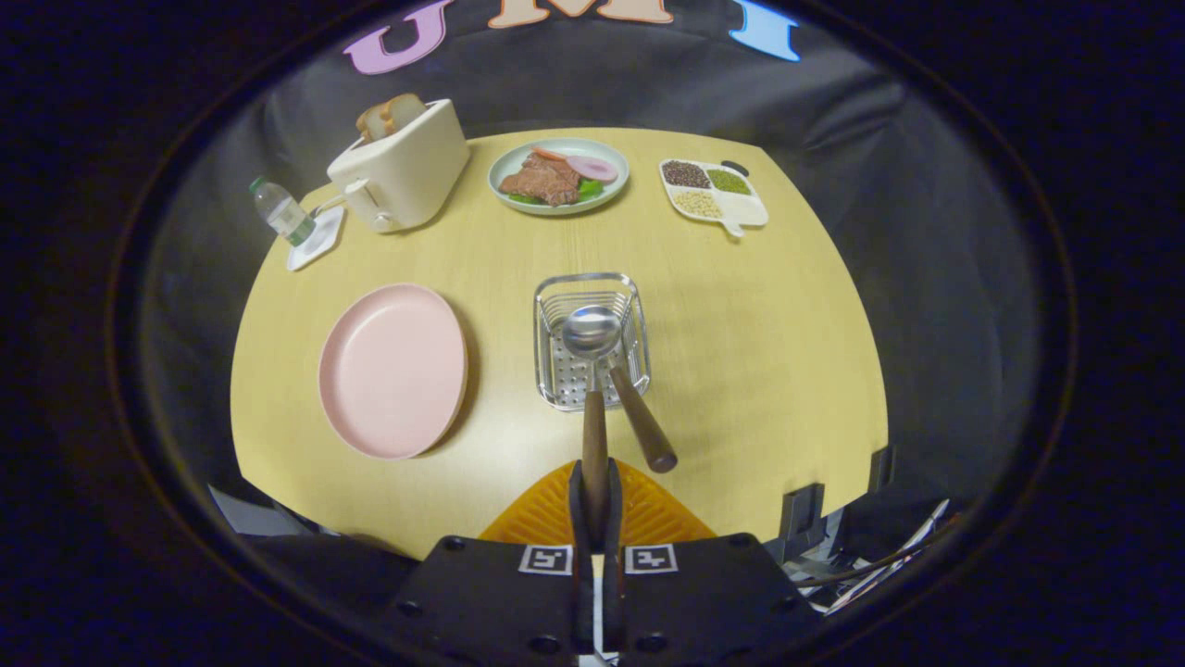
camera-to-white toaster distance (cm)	25.7
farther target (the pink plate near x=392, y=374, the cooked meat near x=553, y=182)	cooked meat
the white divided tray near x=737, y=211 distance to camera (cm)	37.3
